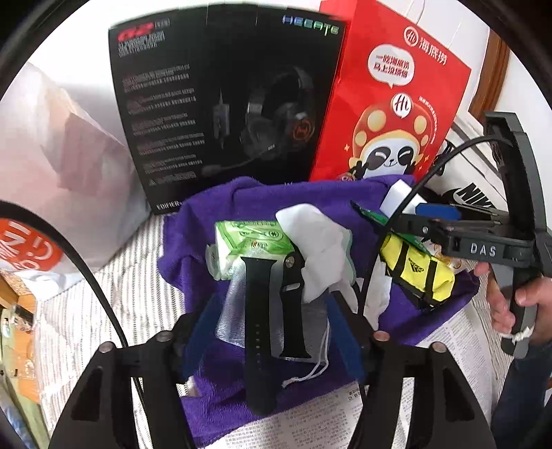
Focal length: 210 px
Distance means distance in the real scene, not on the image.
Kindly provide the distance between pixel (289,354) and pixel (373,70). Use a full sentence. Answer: Pixel (373,70) lies at a distance from pixel (289,354) of about 29.3 centimetres.
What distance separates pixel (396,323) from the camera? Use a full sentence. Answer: Along the camera's viewing axis, pixel (396,323) is 18.7 centimetres out.
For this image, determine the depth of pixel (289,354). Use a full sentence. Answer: Pixel (289,354) appears at a camera distance of 16.1 centimetres.
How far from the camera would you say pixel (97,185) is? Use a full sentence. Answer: The estimated depth of pixel (97,185) from the camera is 14.5 centimetres.
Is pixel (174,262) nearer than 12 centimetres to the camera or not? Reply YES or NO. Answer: NO
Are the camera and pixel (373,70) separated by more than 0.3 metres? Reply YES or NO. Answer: NO
